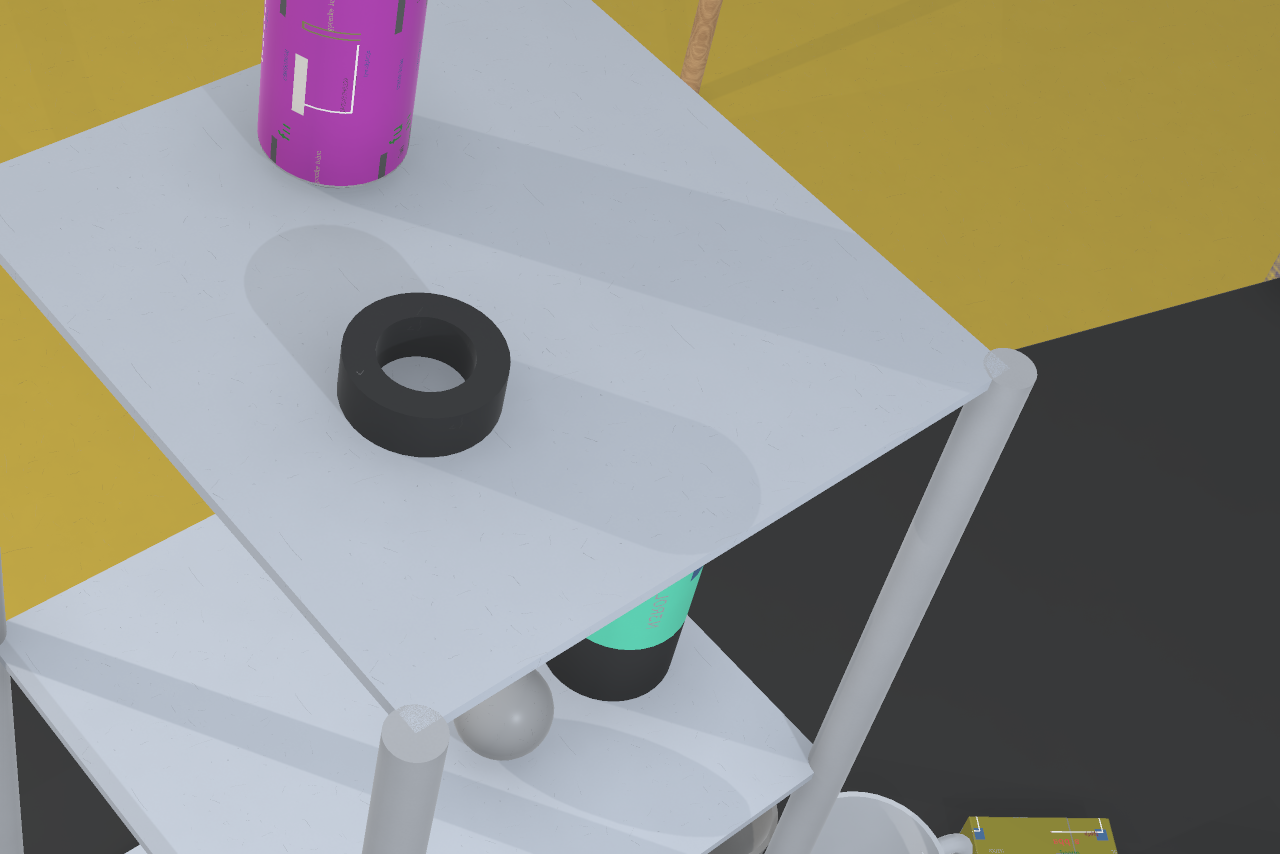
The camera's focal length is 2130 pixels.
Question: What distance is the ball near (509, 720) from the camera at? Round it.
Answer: About 3 ft.

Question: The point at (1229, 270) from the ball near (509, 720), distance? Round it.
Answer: About 7 ft.

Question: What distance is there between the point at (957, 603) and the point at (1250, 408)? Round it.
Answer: About 1 ft.

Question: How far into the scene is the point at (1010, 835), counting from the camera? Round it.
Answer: About 4 ft.

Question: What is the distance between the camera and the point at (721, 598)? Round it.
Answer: About 4 ft.

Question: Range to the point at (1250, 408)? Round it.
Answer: About 5 ft.

